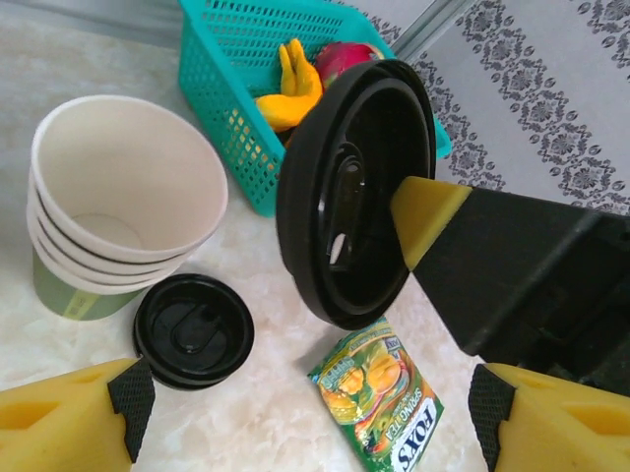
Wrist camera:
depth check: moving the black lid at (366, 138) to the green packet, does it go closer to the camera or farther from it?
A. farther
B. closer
A.
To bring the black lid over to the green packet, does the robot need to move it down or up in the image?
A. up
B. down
B.
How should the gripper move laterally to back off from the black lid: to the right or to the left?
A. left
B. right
A.
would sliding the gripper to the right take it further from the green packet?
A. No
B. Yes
A.
